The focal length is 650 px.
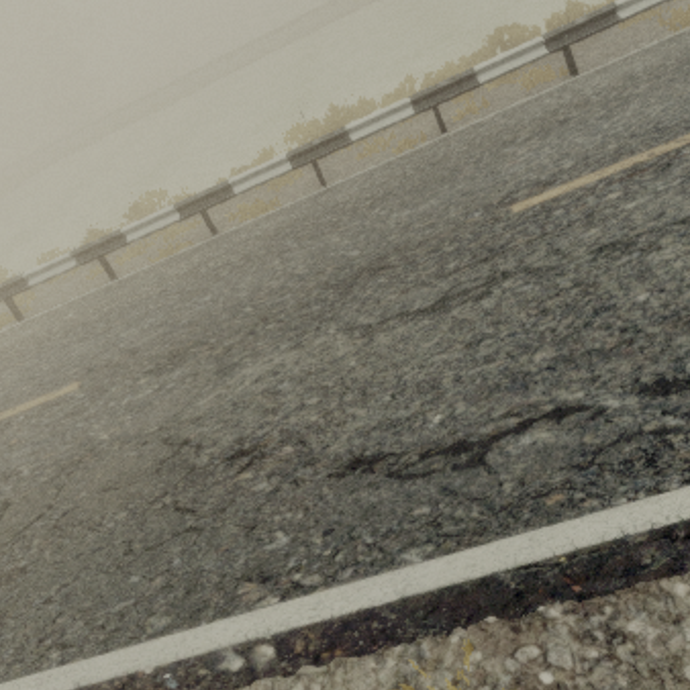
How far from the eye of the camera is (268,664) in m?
3.92

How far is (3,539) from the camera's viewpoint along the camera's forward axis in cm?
561

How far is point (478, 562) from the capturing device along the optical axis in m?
3.85

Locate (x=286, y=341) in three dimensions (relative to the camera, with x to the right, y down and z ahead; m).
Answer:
(-0.59, -0.06, 6.34)

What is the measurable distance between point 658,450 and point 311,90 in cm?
2090

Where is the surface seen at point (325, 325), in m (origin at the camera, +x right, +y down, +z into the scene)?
(-0.21, -0.21, 6.30)

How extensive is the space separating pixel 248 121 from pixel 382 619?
70.3 feet

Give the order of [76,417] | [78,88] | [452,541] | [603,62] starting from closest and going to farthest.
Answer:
[452,541] < [76,417] < [603,62] < [78,88]

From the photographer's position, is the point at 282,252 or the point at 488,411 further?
the point at 282,252

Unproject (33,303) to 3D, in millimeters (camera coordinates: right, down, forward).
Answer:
(-6213, -825, 12322)

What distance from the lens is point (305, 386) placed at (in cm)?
563

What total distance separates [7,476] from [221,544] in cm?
310

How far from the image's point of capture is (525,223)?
6332mm

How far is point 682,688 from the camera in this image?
322cm

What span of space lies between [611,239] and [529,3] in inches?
645

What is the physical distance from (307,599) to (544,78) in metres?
9.17

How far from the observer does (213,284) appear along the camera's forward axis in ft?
27.4

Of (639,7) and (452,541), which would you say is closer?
(452,541)

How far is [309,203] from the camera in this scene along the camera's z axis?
9.71 m

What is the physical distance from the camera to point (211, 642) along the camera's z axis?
4.08 metres

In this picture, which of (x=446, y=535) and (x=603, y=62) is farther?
(x=603, y=62)

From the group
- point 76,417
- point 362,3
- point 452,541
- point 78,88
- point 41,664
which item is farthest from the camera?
point 78,88

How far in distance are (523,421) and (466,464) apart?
0.46 metres
